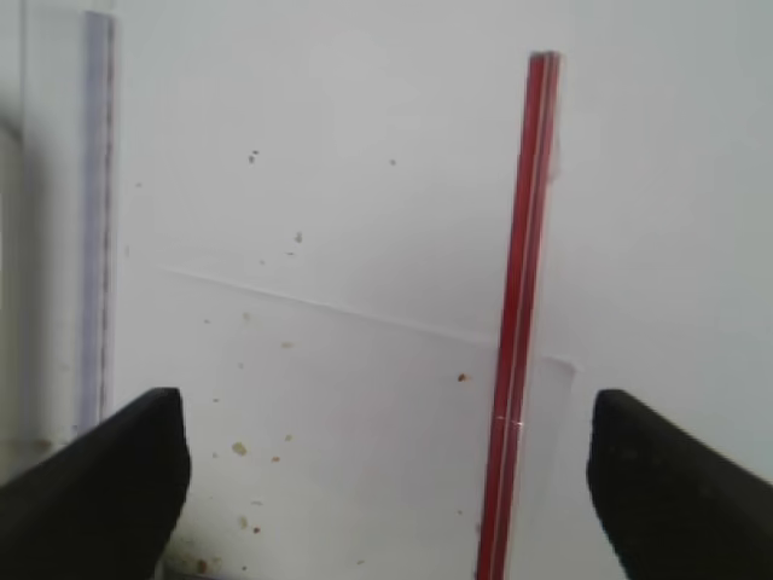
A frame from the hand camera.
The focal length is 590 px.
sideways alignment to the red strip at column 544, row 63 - right: 2.1 inches
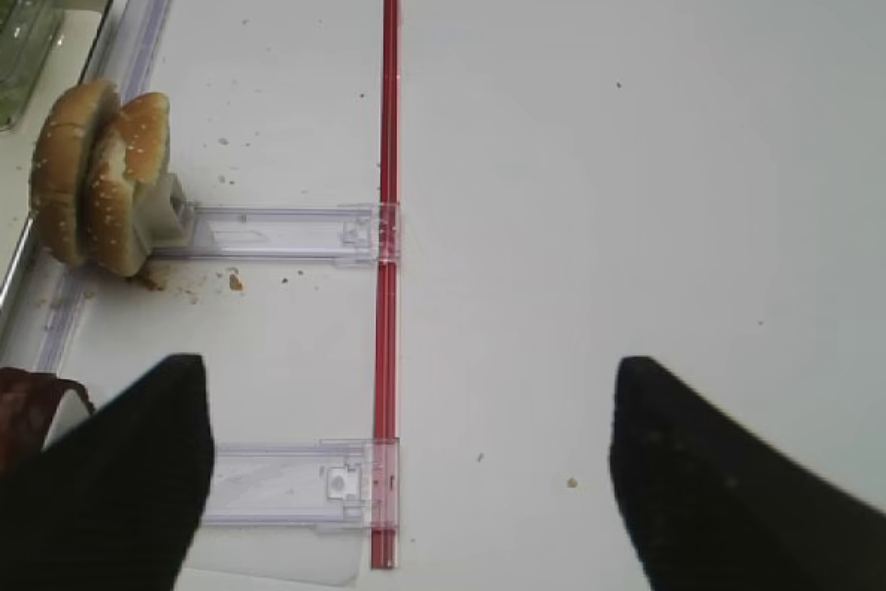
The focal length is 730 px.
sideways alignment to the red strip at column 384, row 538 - left: 0.4 inches
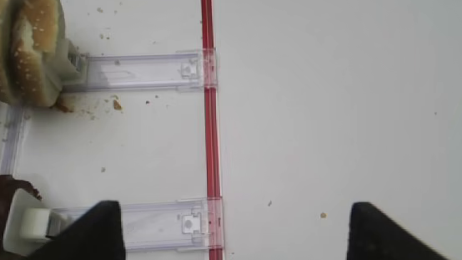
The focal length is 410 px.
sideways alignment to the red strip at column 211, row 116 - left: 0.8 inches
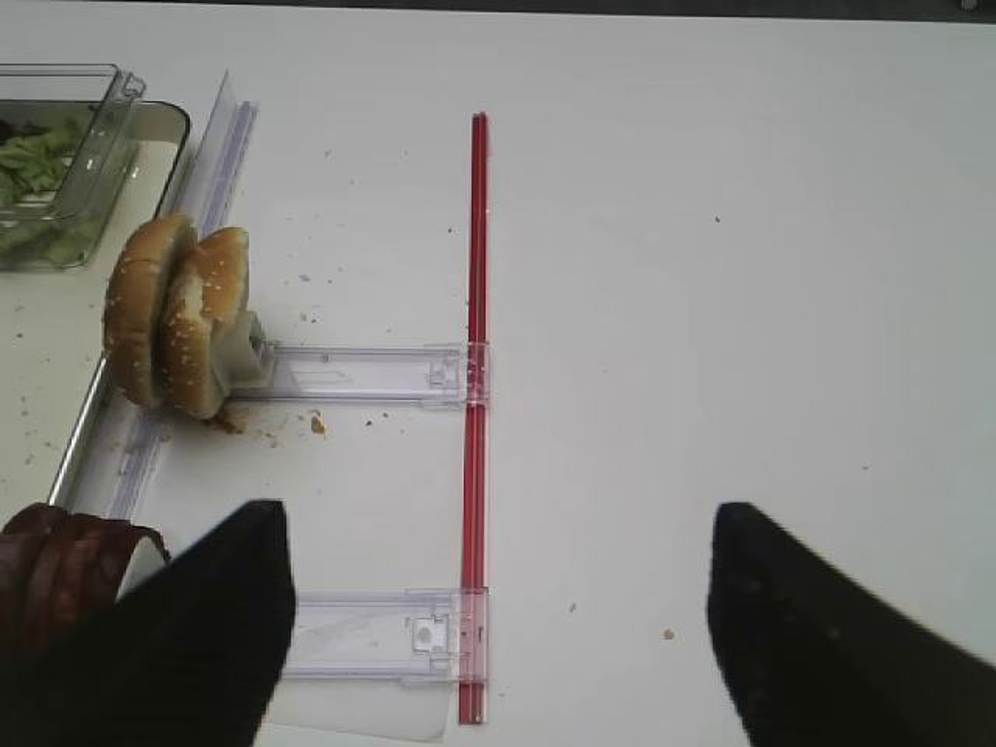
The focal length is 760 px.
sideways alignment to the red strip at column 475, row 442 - left: 0.5 inches
